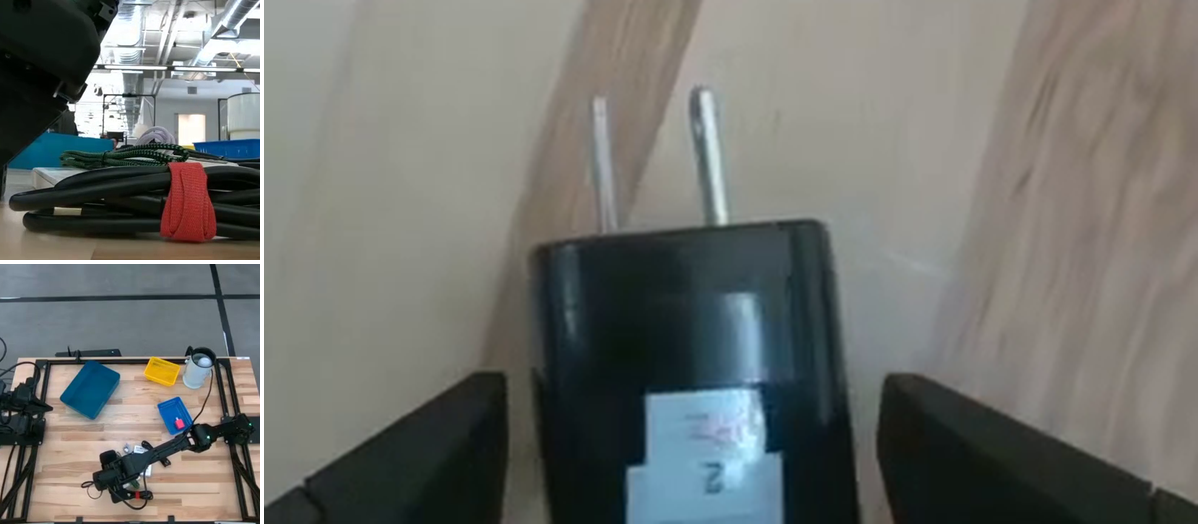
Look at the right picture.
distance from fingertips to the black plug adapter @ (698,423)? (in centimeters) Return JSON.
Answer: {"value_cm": 2.2}
